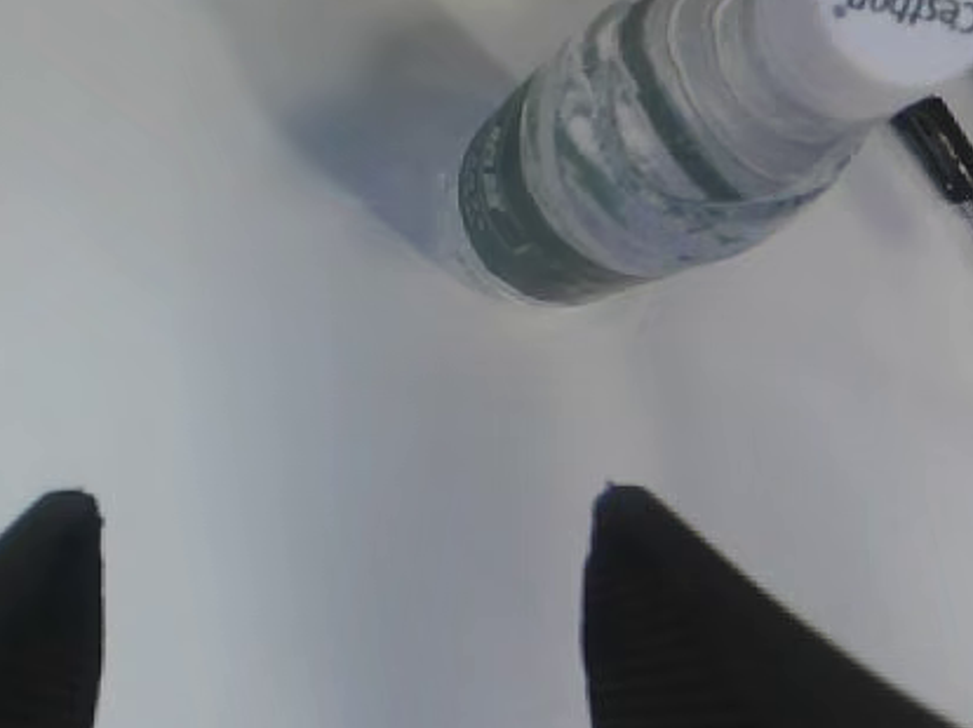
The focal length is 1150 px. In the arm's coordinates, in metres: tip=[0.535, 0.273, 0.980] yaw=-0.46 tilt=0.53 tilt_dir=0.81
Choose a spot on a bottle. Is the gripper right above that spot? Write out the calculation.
Bottle: pixel (725, 92)
Spot straight below the gripper: (209, 481)
Gap right in the picture ≈ 0.075 m
Gap up in the picture ≈ 0.072 m
Picture right, in the arm's axes = (cos(yaw), sin(yaw)) = (cos(-0.46), sin(-0.46)) = (0.896, -0.444)
Picture up, in the arm's axes = (-sin(yaw), cos(yaw)) = (0.444, 0.896)
Move = gap right · picture right + gap up · picture up = 0.075 · (0.896, -0.444) + 0.072 · (0.444, 0.896) = (0.099, 0.031) m
New position = tip + move = (0.535, 0.273) + (0.099, 0.031) = (0.634, 0.304) m
Length of the move = √(0.099² + 0.031²) = 0.104 m
Lined up (within 0.02 m)? 0.104 ≥ 0.02, so no
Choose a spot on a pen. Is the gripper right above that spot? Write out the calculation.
Pen: pixel (927, 123)
Spot straight below the gripper: (209, 481)
Gap right in the picture ≈ 0.218 m
Gap up in the picture ≈ 0.110 m
Picture right, in the arm's axes = (cos(yaw), sin(yaw)) = (cos(-0.46), sin(-0.46)) = (0.896, -0.444)
Picture up, in the arm's axes = (-sin(yaw), cos(yaw)) = (0.444, 0.896)
Move = gap right · picture right + gap up · picture up = 0.218 · (0.896, -0.444) + 0.110 · (0.444, 0.896) = (0.244, 0.002) m
New position = tip + move = (0.535, 0.273) + (0.244, 0.002) = (0.779, 0.275) m
Length of the move = √(0.244² + 0.002²) = 0.244 m
Lined up (within 0.02 m)? 0.244 ≥ 0.02, so no
